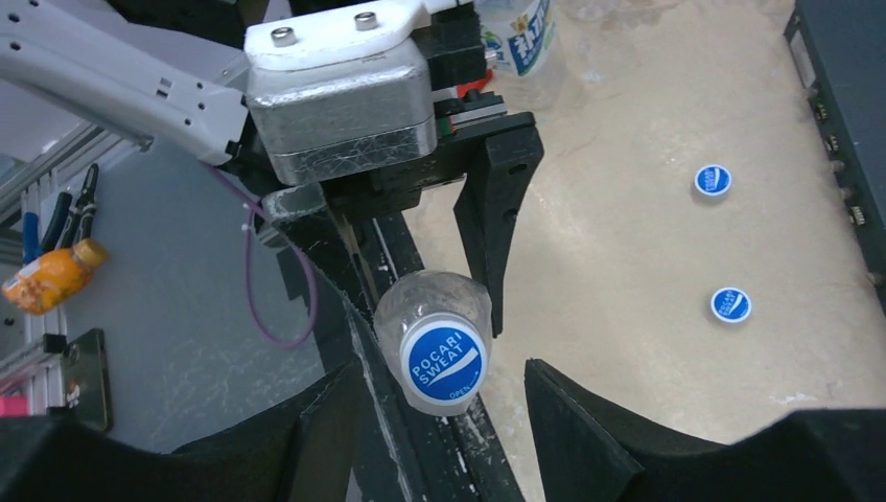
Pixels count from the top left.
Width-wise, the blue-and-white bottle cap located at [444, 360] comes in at 3 cm.
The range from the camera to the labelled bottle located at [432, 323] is 15 cm.
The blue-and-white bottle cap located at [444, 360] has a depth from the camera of 15 cm.
